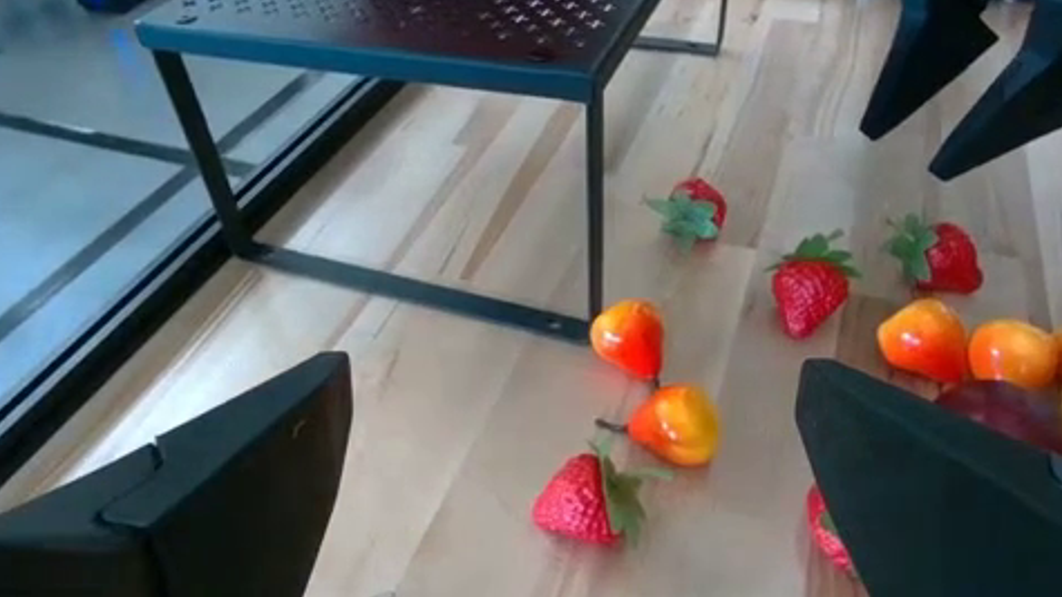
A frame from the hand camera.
**Would you say the strawberry @ 812,269 is narrower than 2.3 cm? (Y/N)**
N

**The black perforated metal stand @ 515,23 remains still. In the picture, must the strawberry @ 812,269 travel down or up to get to it?**
Up

**In terms of the image's left and right, which way does the strawberry @ 812,269 go to reach the black perforated metal stand @ 515,23?**
Left

